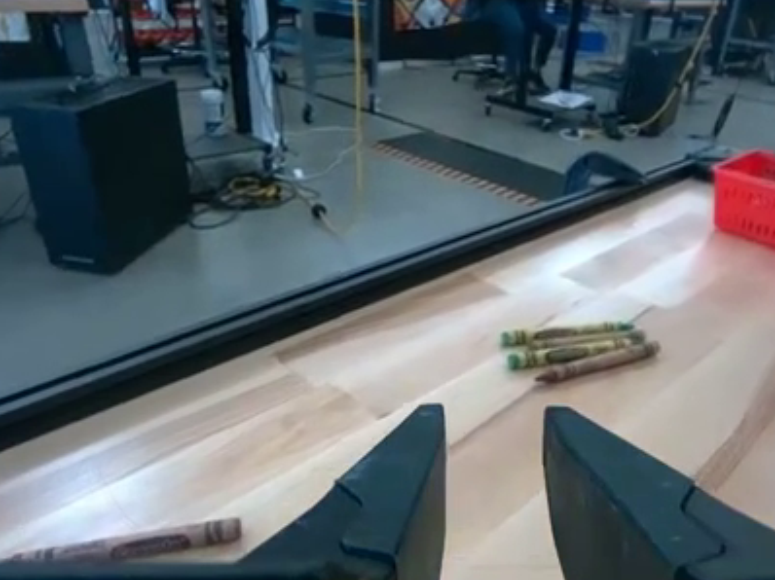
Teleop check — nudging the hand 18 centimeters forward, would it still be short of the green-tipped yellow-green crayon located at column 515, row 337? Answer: yes
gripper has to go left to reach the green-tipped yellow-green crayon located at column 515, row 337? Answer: no
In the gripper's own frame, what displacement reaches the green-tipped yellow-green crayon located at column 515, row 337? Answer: 3.5 centimeters to the right / 8.7 centimeters down / 26.8 centimeters forward
